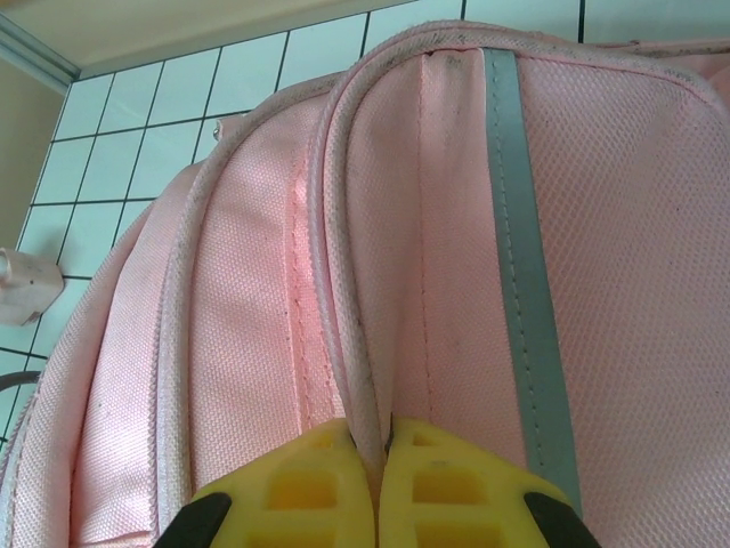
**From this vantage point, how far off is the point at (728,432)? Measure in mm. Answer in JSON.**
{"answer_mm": 96}

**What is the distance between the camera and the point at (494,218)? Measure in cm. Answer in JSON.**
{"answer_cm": 10.6}

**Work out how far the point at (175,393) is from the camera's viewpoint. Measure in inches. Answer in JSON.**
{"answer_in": 4.0}

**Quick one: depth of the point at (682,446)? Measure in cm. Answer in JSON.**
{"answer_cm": 9.6}

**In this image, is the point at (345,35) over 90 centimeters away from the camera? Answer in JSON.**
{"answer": false}

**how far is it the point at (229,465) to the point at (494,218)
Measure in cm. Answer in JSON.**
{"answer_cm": 8.2}

